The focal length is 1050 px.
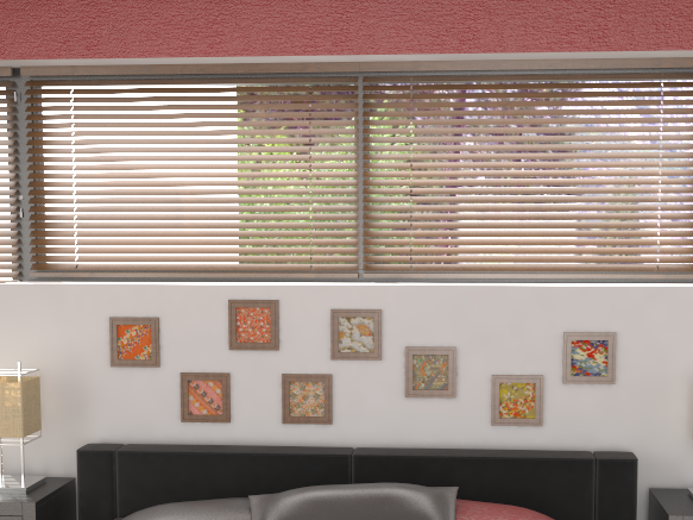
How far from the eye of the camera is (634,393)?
4.02 metres

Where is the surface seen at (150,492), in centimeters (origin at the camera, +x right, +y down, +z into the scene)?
(-76, 90, 406)

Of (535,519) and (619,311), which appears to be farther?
(619,311)

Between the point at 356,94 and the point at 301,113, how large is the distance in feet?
0.79

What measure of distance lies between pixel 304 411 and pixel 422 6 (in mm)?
1651

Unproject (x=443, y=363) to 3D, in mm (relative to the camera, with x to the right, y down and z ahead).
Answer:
(382, 405, 4103)

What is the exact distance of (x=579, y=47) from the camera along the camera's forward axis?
412cm

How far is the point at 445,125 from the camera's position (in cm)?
442

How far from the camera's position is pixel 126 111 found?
4.57m

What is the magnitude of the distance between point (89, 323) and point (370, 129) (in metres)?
1.39

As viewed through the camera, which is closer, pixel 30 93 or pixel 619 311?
pixel 619 311

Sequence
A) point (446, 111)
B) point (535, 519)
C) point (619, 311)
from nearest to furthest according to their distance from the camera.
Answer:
point (535, 519) < point (619, 311) < point (446, 111)

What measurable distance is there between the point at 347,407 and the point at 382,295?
47cm

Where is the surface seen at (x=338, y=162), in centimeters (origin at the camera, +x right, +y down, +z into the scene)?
(-3, -41, 448)

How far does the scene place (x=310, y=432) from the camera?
4.17 meters

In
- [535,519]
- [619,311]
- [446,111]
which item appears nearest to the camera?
[535,519]

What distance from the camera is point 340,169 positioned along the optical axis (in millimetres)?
4476

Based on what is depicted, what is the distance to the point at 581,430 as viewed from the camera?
4.05m

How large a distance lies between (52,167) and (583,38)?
2250 mm

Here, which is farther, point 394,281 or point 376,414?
point 394,281

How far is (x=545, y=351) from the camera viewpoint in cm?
406

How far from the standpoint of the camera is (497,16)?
163 inches

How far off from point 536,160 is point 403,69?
0.66 metres
